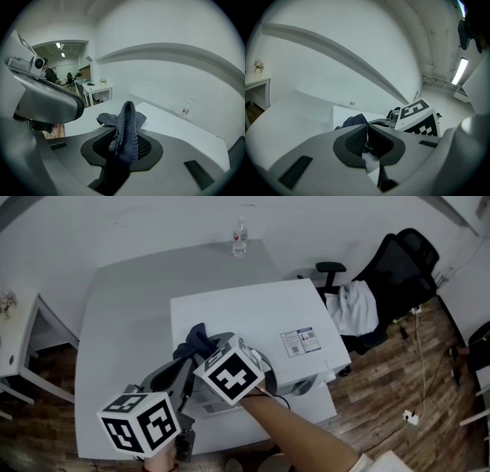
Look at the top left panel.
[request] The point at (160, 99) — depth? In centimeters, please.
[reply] 70.4 cm
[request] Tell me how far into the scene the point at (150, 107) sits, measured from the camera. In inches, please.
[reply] 8.6 in
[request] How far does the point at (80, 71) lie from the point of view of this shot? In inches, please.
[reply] 175.8 in
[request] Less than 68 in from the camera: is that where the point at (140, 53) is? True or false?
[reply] True
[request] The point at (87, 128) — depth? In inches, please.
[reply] 14.3 in
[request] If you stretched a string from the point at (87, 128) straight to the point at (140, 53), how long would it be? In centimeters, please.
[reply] 108.4 cm
